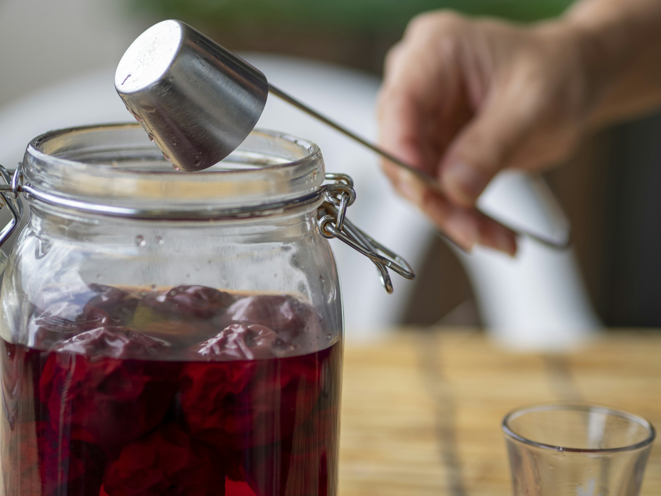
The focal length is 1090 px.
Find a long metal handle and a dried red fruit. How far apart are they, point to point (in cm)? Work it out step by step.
Long metal handle: pixel (406, 165), depth: about 48.4 cm
Dried red fruit: pixel (247, 399), depth: about 34.6 cm
Offset across the image: about 10.4 cm
Depth offset = 48.4 - 34.6 = 13.8 cm
Straight-line distance = sqrt(offset across the image^2 + depth offset^2) = sqrt(10.4^2 + 13.8^2) = 17.3 cm
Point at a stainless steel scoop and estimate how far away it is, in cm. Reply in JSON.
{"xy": [211, 99], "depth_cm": 35.4}
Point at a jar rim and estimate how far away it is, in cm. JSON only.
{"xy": [163, 188], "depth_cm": 34.0}
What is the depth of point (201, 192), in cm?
34.2
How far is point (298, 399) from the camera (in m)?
0.357
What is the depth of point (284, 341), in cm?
35.3
